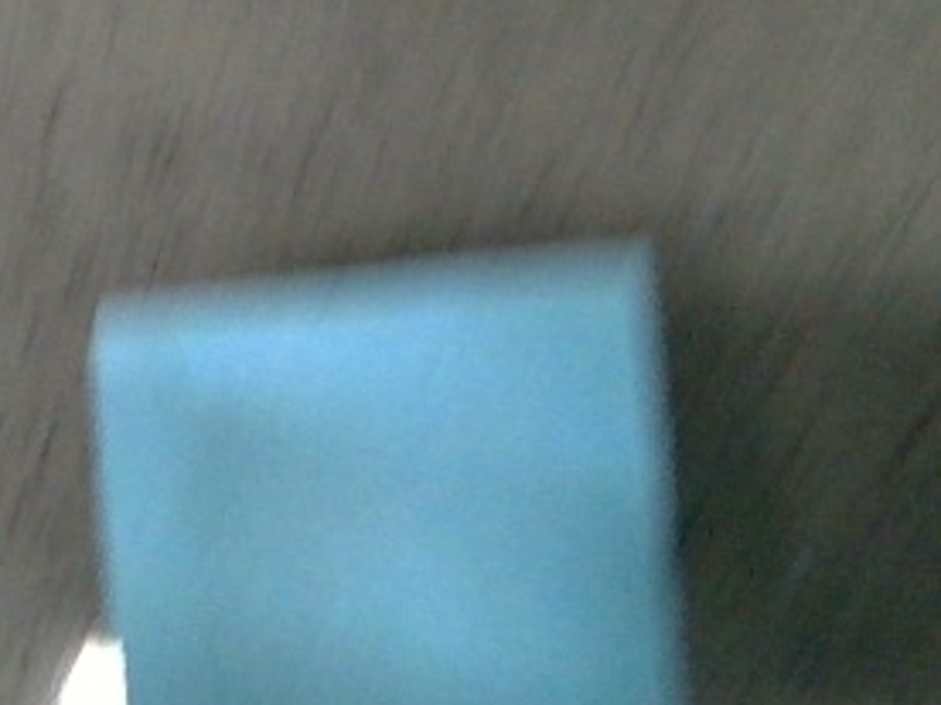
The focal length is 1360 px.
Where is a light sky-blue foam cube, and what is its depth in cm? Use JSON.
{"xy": [390, 478], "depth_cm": 13.4}
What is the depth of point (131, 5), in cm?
21.2
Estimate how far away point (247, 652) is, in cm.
13.4
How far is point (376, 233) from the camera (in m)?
0.199
